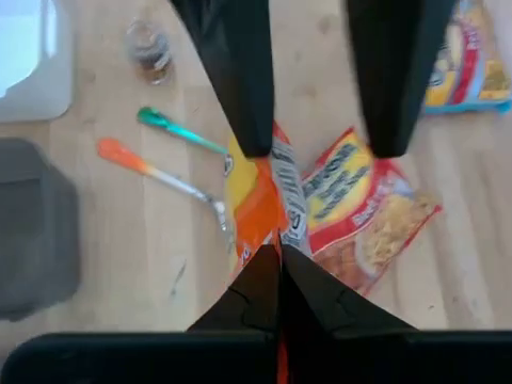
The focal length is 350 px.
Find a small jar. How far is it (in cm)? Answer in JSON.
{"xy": [146, 38], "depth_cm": 31.6}
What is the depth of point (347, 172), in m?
0.312
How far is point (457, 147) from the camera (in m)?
0.365
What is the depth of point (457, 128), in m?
0.370
